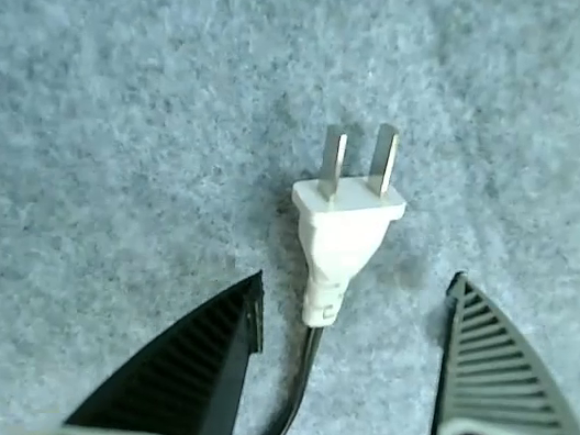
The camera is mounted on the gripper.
Query: how far away is the white two-prong plug located at (x=343, y=231) from the camera in this shot
Result: 0.107 meters
Query: Compute the depth of point (x=428, y=55) in camera coordinates.
Result: 0.106 meters
Query: For this photo, is point (x=553, y=366) or point (x=247, y=164) closer to the camera?
Result: Point (x=247, y=164)
